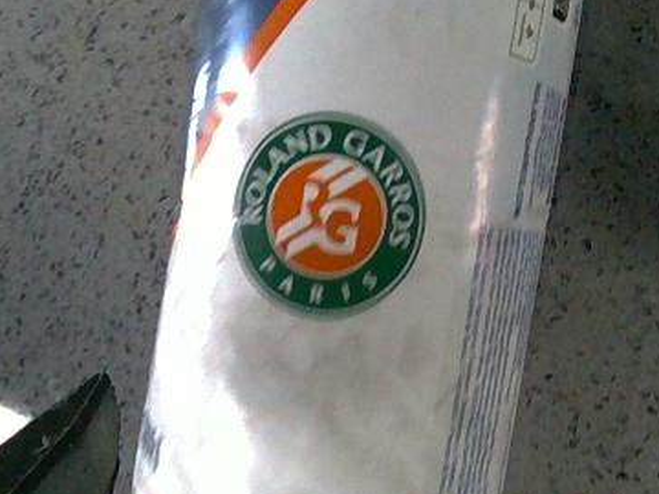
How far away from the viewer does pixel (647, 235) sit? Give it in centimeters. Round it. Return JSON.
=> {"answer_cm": 16}
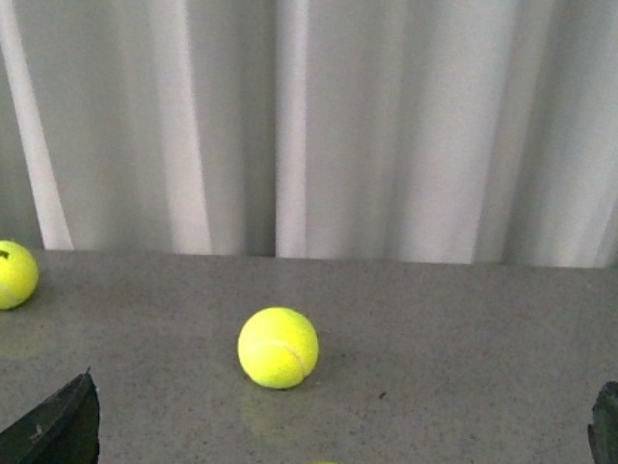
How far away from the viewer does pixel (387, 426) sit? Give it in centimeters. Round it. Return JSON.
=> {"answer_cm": 47}
